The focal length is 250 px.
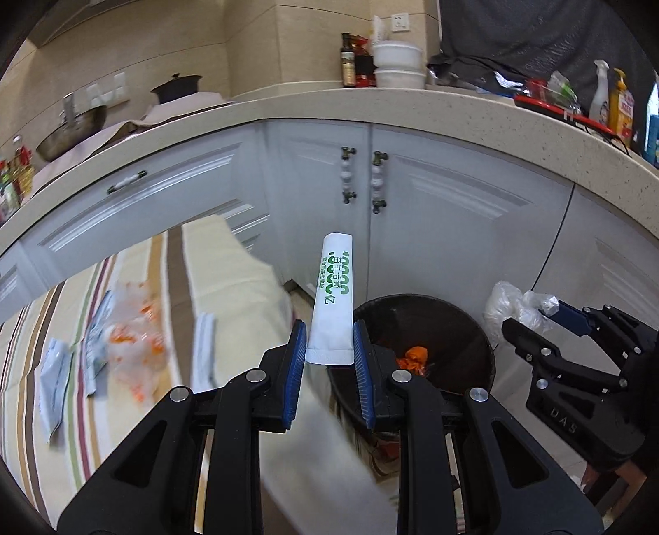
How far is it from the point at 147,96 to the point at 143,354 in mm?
1159

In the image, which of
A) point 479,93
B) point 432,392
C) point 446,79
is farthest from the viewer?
point 446,79

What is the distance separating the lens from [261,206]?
0.782m

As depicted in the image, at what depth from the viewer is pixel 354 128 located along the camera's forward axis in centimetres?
41.8

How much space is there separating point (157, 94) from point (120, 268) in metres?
0.716

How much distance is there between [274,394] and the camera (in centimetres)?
7.2

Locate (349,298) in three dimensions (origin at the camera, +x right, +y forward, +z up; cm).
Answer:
(1.0, 13.9, -1.8)

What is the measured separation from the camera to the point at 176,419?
0.166 ft

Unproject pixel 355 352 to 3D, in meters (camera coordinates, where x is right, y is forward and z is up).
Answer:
(0.011, 0.110, -0.039)

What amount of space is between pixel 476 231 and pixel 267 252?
2.305 feet

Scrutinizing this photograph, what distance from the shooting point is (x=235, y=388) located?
6.9 centimetres

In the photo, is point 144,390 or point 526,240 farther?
point 526,240

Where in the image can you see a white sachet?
(333, 296)

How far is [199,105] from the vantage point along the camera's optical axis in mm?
574

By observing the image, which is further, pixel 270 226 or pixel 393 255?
pixel 270 226

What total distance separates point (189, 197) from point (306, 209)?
33.2cm

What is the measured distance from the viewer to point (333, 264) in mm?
155

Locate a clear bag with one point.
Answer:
(508, 303)

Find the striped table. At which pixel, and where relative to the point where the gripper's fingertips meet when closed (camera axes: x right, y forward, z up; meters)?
(230, 264), offset (-0.117, 0.152, 0.037)

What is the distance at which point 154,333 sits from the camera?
6.87 inches

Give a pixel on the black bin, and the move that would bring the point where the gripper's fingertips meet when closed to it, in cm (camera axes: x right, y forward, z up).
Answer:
(424, 329), offset (18.1, 32.8, -8.9)
